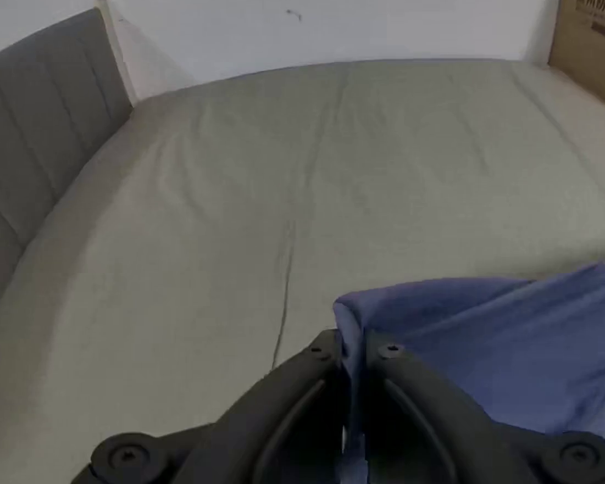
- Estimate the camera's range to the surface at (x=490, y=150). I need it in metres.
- around 0.454 metres
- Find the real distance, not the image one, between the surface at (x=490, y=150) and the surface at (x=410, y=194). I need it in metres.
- around 0.198 metres
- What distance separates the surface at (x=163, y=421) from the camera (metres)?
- around 0.264 metres
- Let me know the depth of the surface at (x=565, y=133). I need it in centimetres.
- around 46.2 centimetres
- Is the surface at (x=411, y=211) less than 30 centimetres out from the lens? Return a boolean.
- false
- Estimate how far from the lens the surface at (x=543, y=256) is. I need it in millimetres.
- around 302 millimetres
